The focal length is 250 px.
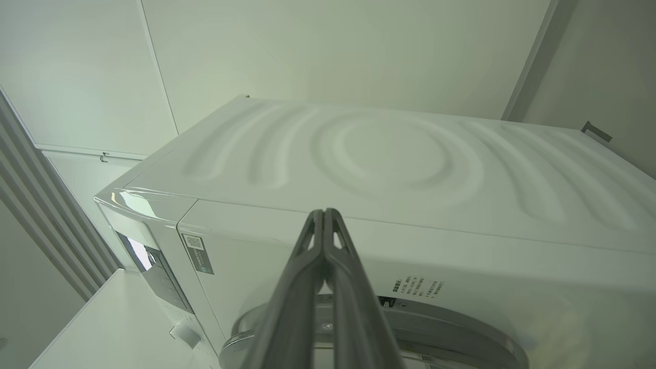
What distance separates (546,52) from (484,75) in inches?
5.94

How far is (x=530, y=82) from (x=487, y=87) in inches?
4.21

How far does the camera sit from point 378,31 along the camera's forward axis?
646 millimetres

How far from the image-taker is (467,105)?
70.7 centimetres

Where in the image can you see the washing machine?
(400, 169)

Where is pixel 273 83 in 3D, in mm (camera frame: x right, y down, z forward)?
(-154, -289, 737)

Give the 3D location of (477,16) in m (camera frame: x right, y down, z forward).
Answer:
(0.367, -0.404, 0.600)

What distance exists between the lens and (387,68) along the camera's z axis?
2.257 ft

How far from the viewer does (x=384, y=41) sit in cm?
65.6

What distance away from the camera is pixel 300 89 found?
747 mm

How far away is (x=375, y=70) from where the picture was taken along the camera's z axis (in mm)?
695

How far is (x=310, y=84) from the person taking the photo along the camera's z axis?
738 mm

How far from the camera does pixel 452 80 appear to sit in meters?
0.679

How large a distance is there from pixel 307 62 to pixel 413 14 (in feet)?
0.959

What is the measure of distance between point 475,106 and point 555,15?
10.32 inches
